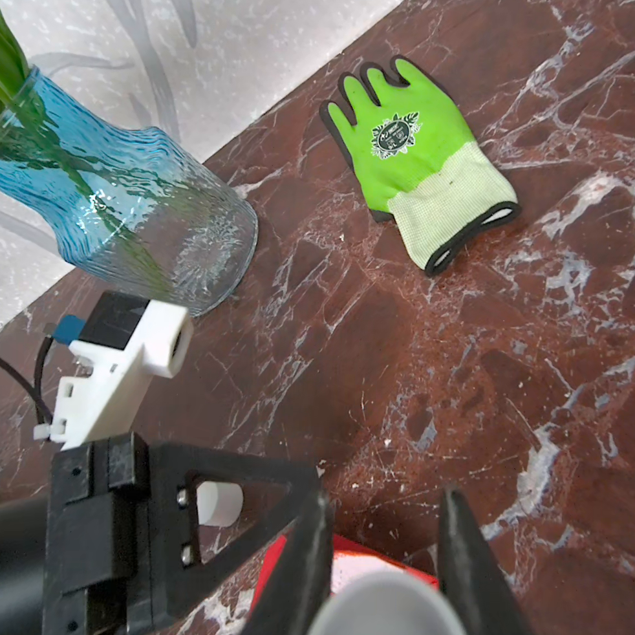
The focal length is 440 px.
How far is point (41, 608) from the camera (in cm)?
16.1
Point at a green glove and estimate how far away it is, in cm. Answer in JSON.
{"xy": [428, 181], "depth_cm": 32.6}
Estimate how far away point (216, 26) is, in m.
0.488
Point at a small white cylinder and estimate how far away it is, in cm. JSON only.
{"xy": [222, 496], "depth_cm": 27.9}
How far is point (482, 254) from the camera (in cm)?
28.7
